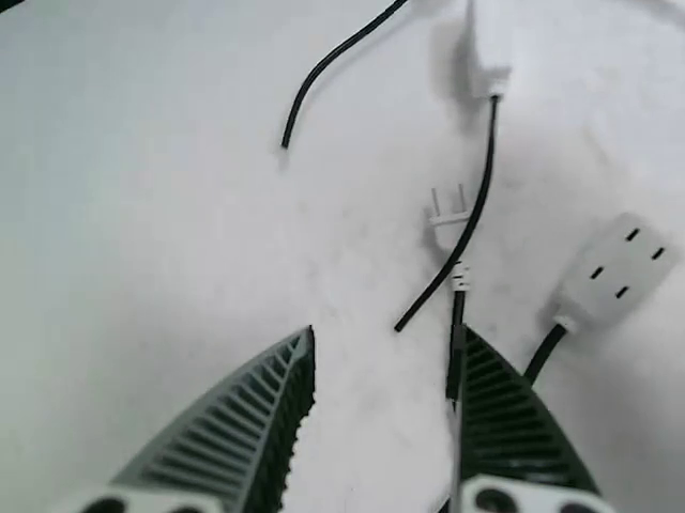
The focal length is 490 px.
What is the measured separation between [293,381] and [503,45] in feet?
0.612

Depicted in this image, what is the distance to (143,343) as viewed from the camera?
25.1cm

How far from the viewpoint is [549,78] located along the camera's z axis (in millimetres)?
224

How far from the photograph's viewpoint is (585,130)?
0.714ft

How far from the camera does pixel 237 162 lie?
0.254 metres

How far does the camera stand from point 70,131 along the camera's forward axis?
0.915 ft

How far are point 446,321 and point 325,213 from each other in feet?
0.252

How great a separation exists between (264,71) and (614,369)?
8.52 inches

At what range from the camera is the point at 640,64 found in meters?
0.217

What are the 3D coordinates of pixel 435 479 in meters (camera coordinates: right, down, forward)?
(0.044, 0.097, 0.207)

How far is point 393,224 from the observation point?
23.0 cm

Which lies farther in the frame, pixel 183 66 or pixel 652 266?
pixel 183 66

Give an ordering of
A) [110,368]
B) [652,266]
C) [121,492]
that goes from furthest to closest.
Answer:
1. [110,368]
2. [652,266]
3. [121,492]

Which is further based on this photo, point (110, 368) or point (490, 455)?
point (110, 368)

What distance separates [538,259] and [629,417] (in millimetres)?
72

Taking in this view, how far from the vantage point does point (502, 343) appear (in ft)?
0.695

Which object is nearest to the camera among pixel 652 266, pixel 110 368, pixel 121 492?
pixel 121 492

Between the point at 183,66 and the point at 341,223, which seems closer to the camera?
the point at 341,223

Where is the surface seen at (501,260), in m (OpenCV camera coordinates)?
(0.075, 0.004, 0.217)

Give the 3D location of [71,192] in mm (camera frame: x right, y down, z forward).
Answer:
(-146, -32, 273)

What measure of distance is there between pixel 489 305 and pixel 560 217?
0.162ft

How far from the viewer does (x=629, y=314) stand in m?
0.203

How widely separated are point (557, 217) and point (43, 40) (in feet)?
0.999
